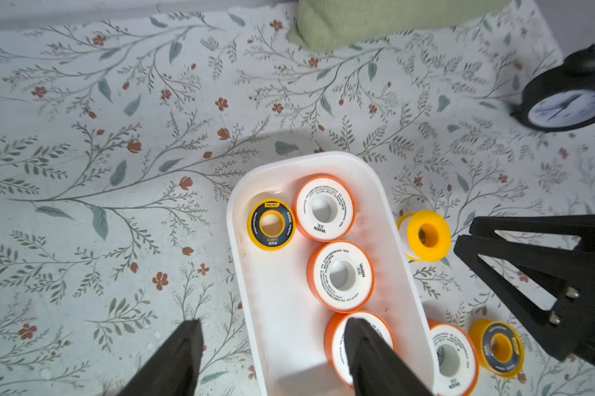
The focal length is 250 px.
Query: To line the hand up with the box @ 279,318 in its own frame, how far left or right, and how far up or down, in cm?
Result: It's 0.1 cm left and 14.6 cm down in the gripper's frame.
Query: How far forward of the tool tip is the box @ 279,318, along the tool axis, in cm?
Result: It's 11.9 cm.
